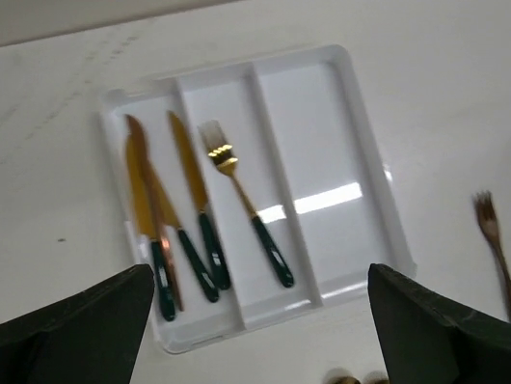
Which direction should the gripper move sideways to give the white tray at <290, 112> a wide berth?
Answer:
left
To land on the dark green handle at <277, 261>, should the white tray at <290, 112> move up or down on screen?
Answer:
down
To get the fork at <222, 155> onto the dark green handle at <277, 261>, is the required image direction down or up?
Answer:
down
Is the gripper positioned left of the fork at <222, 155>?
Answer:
nope
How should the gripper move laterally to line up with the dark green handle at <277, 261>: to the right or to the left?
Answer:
right
